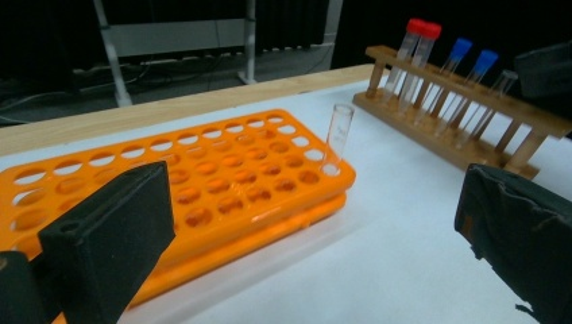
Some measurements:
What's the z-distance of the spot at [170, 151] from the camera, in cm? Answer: 24.2
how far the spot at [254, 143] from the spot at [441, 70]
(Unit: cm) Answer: 25.3
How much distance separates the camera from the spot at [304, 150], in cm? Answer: 26.1
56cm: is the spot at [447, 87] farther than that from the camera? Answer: Nope.
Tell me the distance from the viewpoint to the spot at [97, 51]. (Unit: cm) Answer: 179.7
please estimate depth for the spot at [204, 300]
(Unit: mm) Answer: 198
